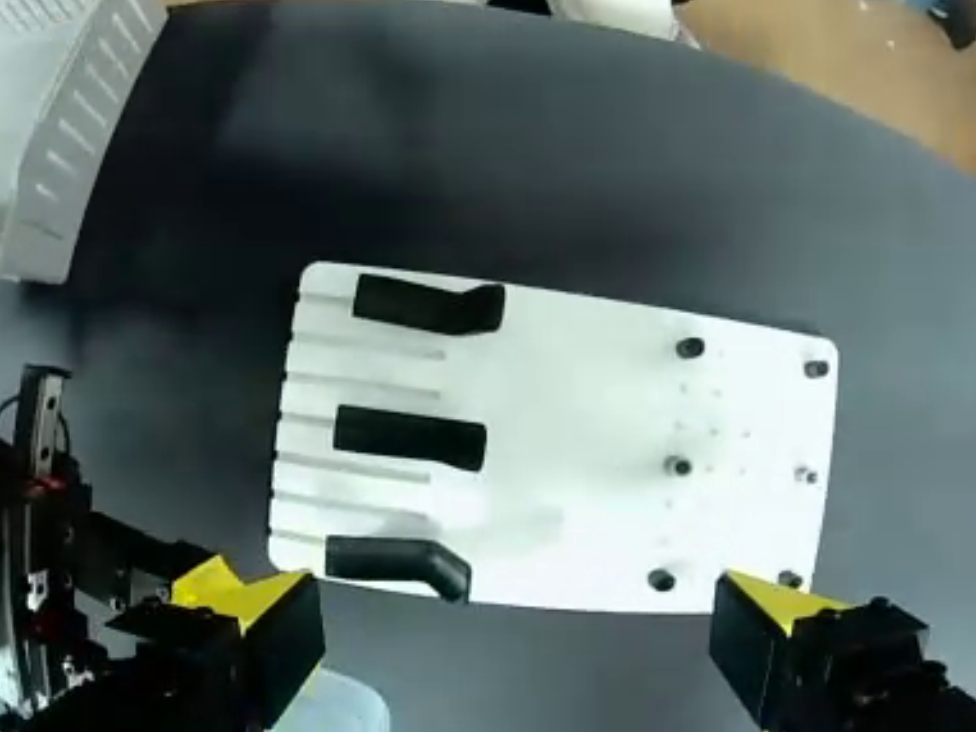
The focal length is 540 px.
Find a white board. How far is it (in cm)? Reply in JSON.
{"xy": [575, 510], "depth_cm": 26.2}
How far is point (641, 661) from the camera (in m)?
0.268
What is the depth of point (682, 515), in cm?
26.8
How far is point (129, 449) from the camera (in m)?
0.241
